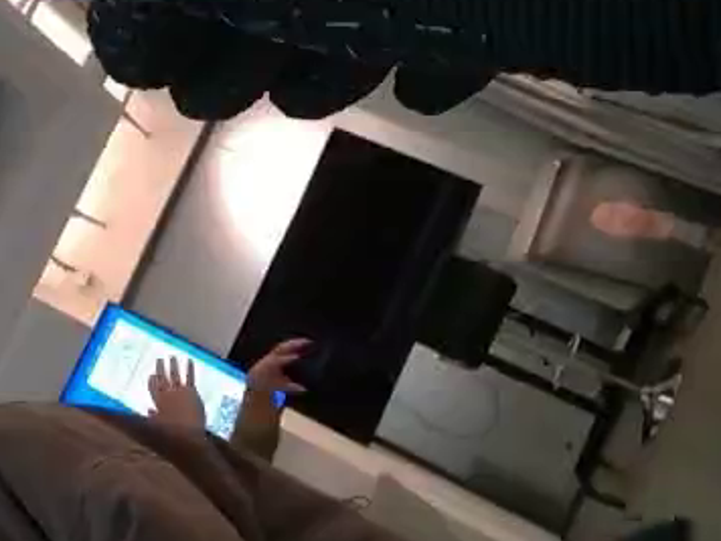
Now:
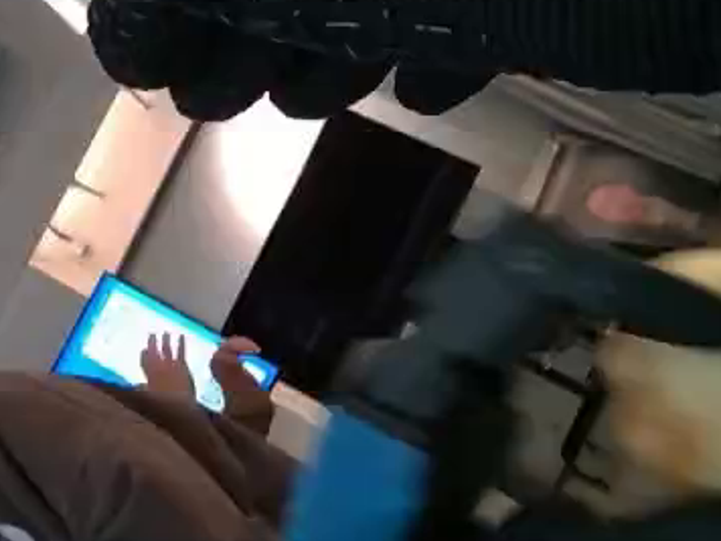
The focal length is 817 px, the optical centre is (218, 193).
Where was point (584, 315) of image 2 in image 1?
moved
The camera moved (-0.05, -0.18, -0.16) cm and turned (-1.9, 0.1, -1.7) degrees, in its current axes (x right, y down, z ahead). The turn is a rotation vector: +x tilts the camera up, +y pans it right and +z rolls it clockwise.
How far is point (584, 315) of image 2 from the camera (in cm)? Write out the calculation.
Same point in image 1: it moved, so can't triangulate
Estimated depth: about 18.3 cm
